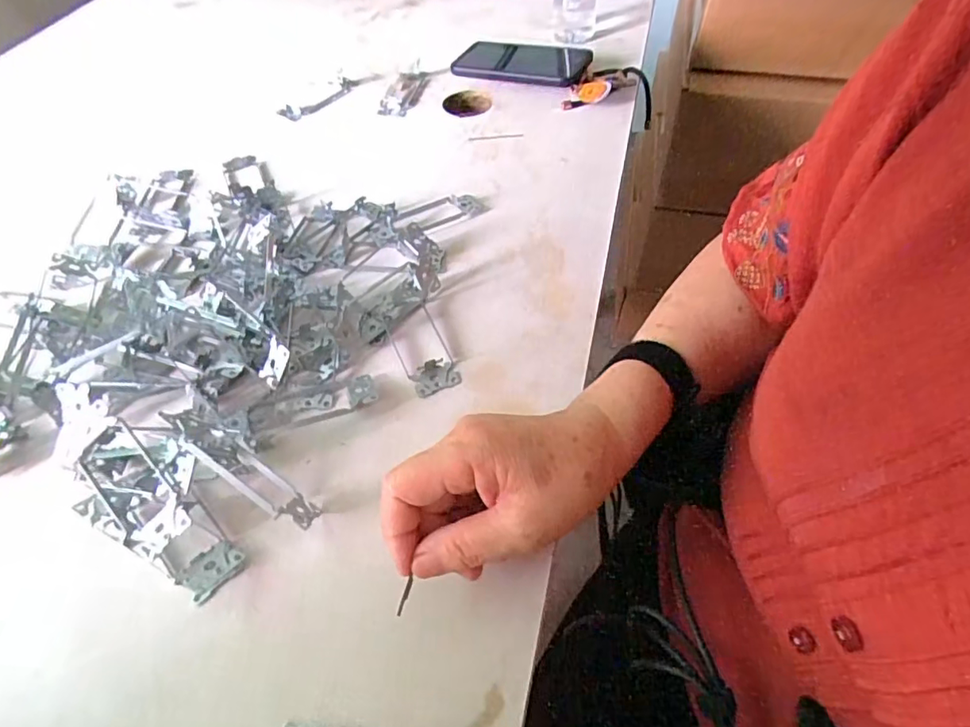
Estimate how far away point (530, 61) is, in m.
0.655
